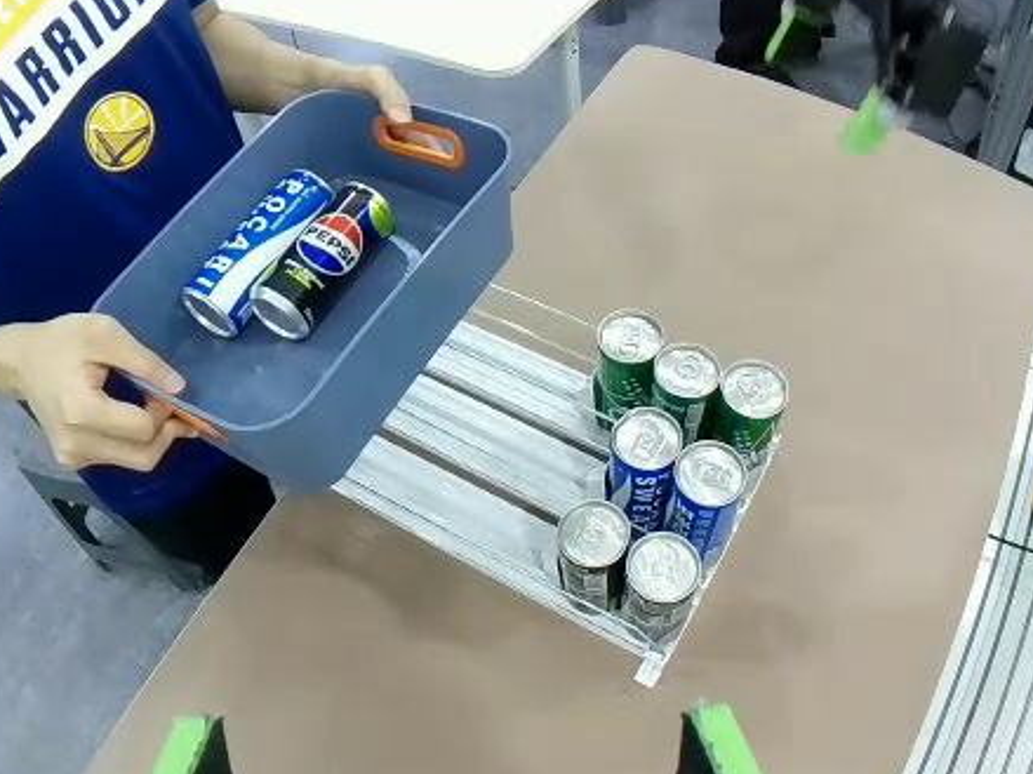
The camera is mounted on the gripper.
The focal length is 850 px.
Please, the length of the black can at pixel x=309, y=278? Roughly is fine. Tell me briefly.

Estimated 0.12 m.

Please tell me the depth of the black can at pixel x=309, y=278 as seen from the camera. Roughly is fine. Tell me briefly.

Roughly 0.56 m.

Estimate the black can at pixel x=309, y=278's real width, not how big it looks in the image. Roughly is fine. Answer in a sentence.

That'd be about 0.05 m.

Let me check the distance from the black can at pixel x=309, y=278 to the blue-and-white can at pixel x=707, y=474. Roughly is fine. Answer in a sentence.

It comes to 0.30 m.

